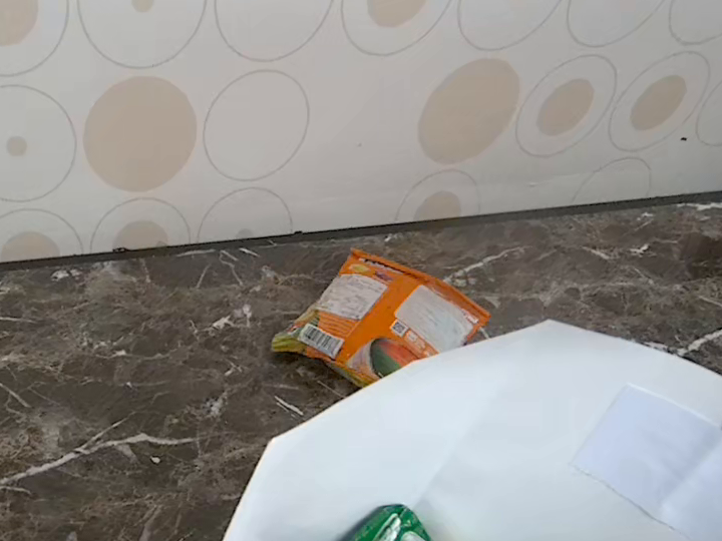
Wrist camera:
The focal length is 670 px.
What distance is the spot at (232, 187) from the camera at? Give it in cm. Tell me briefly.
The spot at (232, 187) is at a depth of 68.0 cm.
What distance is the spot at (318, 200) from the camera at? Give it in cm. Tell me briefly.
The spot at (318, 200) is at a depth of 73.8 cm.
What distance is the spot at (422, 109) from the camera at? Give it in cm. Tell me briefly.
The spot at (422, 109) is at a depth of 72.6 cm.
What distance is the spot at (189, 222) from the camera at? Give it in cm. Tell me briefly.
The spot at (189, 222) is at a depth of 68.1 cm.
